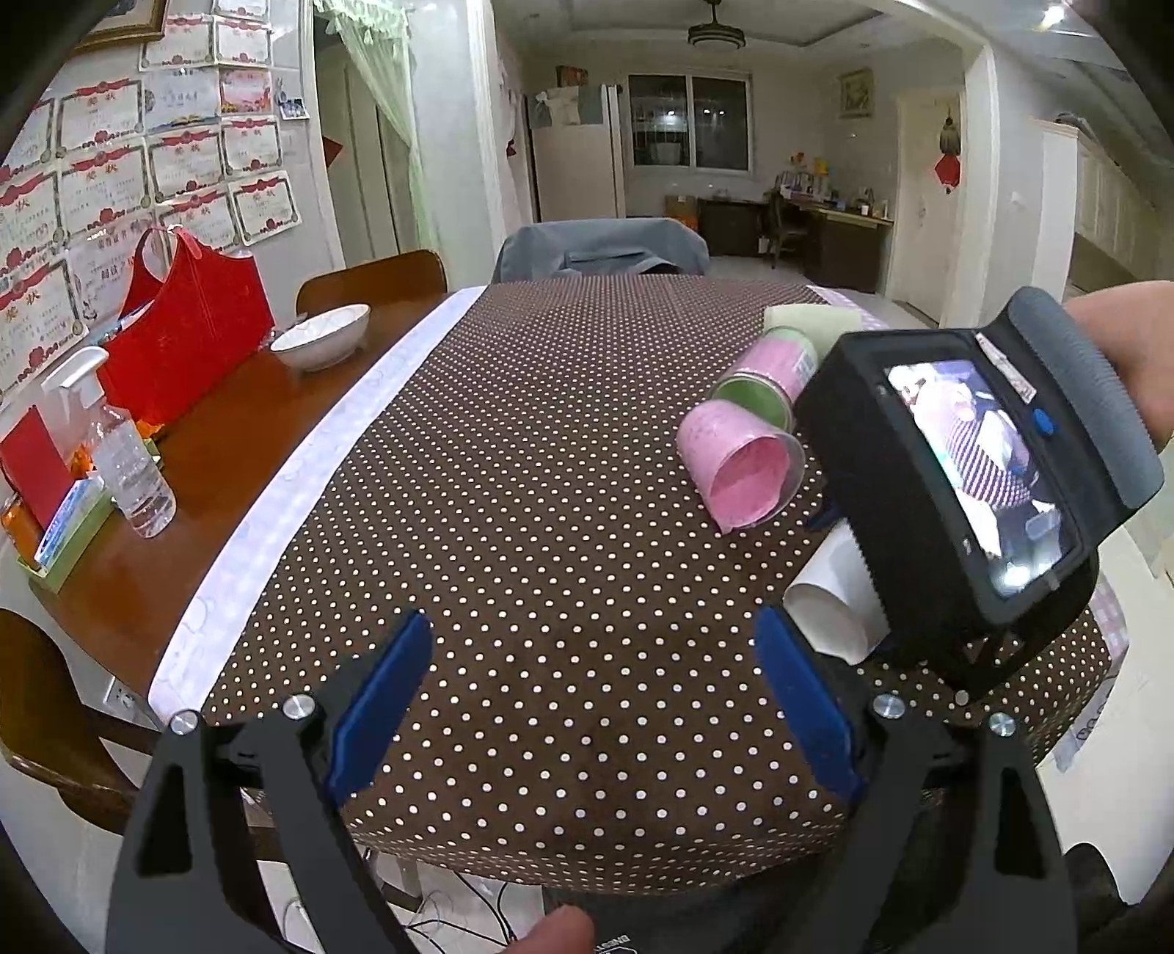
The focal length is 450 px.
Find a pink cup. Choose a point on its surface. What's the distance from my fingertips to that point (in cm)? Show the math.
Where the fingertips would meet: at (590, 611), depth ≈ 13.1 cm
Pink cup: at (743, 465), depth ≈ 24.8 cm
Forward = object depth - fingertip depth = 24.8 - 13.1 = 11.7 cm
Right of the fingertips ≈ 8.7 cm
Down from the fingertips ≈ -5.1 cm
Straight-line distance = √(forward² + right² + down²) = √(11.7² + 8.7² + (-5.1)²) = 15.4 cm
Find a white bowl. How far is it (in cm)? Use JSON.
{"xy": [323, 339], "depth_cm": 51.7}
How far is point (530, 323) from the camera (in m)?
0.575
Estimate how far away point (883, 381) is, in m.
0.094
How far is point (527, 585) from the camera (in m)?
0.244
